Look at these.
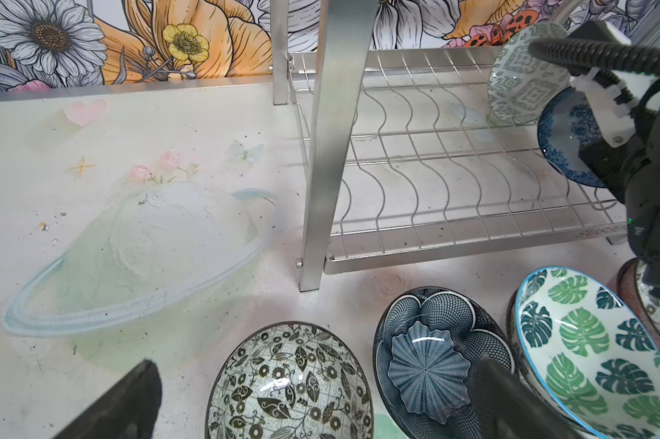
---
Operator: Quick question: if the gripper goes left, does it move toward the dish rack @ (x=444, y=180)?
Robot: no
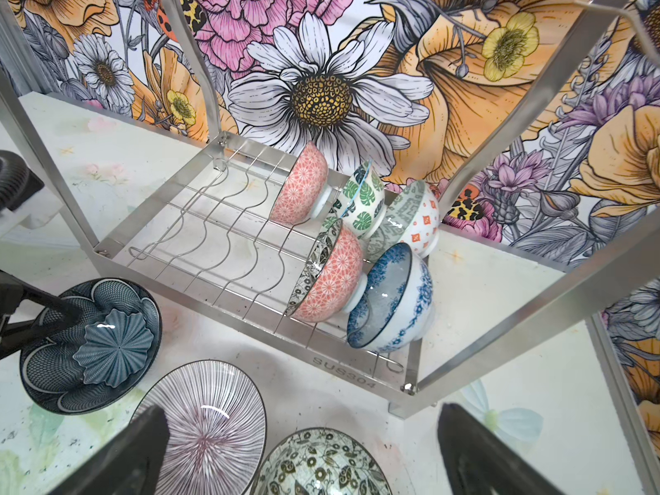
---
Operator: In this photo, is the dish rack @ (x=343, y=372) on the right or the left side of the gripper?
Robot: right
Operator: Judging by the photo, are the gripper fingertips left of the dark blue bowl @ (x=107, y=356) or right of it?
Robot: right
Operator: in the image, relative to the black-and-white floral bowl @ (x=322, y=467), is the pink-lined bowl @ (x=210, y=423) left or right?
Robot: left
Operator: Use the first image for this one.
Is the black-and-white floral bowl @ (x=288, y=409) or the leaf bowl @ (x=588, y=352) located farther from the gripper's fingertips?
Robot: the leaf bowl
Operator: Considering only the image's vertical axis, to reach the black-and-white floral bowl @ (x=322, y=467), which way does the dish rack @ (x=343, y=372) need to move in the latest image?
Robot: down
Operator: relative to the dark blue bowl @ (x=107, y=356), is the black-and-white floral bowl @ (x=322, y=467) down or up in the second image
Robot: down
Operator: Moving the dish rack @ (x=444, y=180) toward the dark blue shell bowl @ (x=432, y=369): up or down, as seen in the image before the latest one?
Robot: down
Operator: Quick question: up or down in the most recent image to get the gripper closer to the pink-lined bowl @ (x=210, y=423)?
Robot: down
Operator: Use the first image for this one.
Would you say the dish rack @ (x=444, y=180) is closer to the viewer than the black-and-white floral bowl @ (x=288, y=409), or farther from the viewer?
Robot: farther
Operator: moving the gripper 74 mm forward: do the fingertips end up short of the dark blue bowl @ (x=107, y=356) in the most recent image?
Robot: yes
